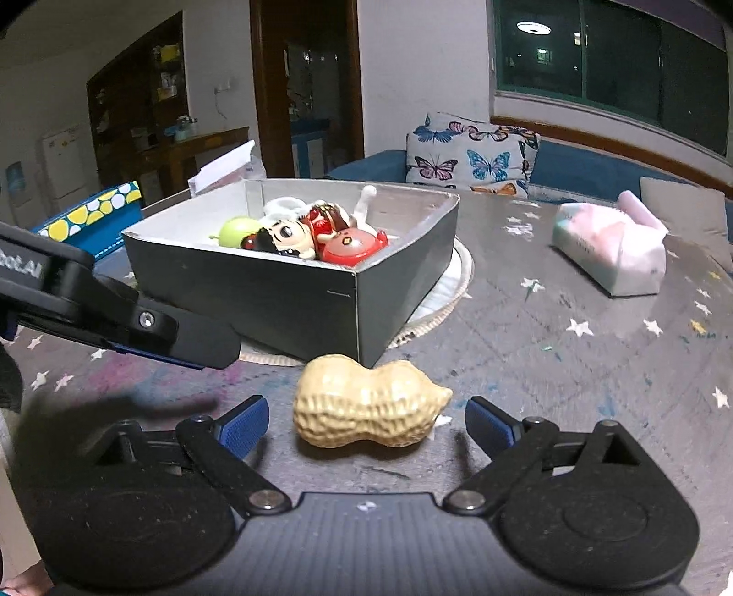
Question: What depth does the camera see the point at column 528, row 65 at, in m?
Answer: 1.675 metres

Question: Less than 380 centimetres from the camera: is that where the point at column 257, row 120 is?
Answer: yes

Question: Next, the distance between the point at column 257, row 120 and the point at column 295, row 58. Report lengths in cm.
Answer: 150.7 centimetres

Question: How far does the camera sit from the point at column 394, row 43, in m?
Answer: 1.474 metres

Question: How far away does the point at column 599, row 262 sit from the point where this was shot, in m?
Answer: 0.258 metres

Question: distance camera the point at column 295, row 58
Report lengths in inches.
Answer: 110.1 inches

